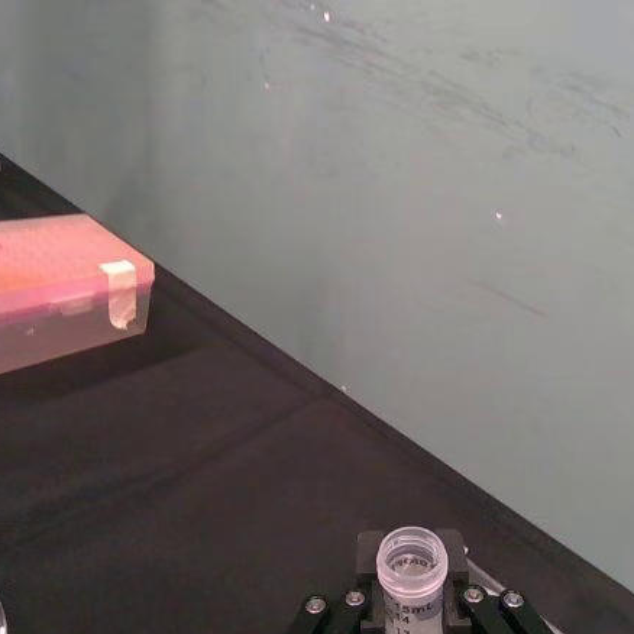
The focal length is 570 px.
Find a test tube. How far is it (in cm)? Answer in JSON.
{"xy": [413, 556], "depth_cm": 14.5}
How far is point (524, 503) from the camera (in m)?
0.780
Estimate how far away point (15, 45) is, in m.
1.122
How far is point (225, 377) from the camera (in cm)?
38.6
